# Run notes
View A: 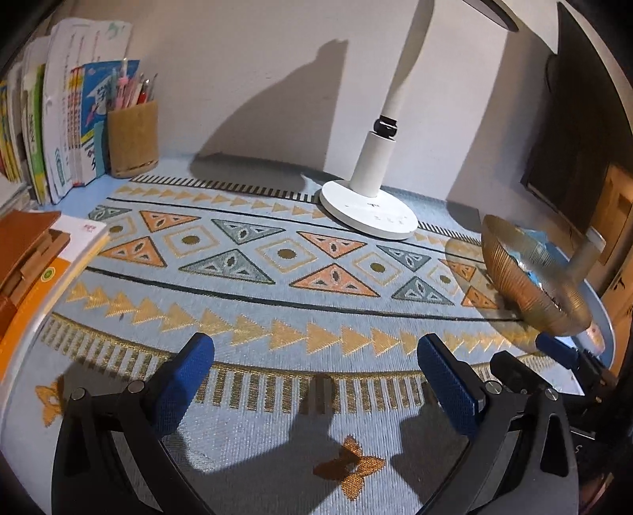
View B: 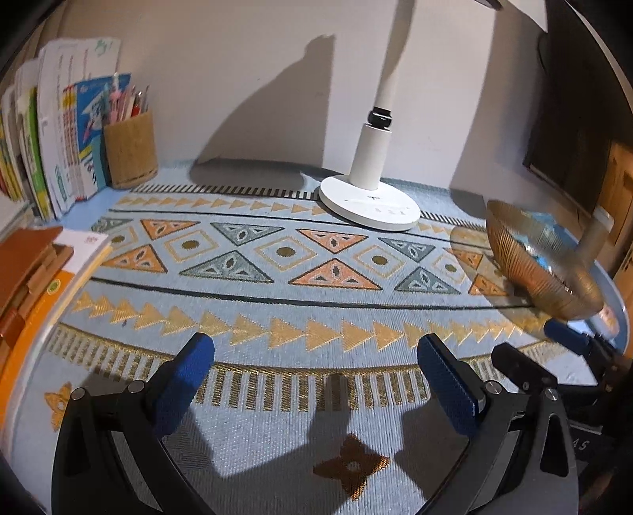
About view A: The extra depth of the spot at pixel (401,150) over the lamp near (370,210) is 6 centimeters.
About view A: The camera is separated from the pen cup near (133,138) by 27 centimeters.
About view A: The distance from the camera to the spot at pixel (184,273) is 19 centimeters.
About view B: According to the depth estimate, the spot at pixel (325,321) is 18 centimeters from the camera.
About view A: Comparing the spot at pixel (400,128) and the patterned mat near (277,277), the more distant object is the spot at pixel (400,128).
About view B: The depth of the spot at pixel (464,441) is 11 centimeters.
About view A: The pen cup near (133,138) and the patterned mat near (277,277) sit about 33 centimeters from each other.
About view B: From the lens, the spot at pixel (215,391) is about 13 centimeters away.
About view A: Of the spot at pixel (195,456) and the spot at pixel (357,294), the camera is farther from the spot at pixel (357,294).
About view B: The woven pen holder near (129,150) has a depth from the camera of 28 centimeters.
